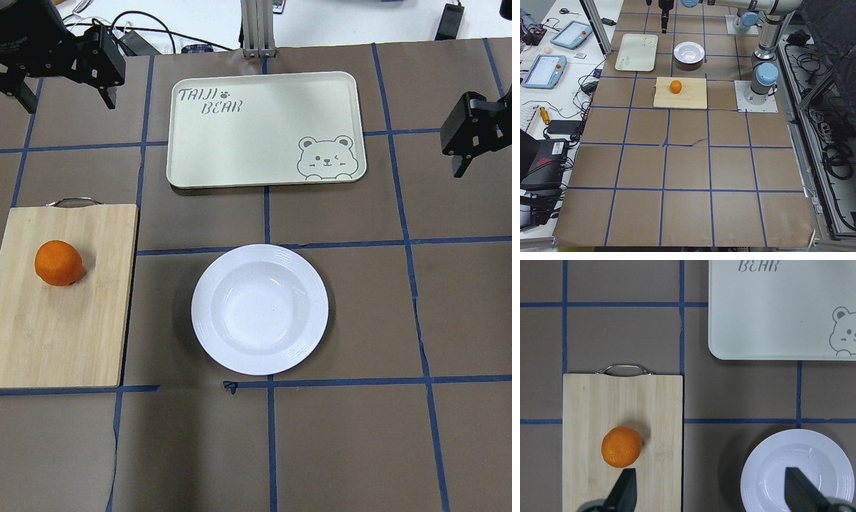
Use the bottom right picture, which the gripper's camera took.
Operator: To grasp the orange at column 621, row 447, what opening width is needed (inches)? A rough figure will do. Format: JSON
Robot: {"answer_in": 3}
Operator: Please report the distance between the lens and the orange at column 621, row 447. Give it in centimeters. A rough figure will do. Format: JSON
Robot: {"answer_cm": 42}
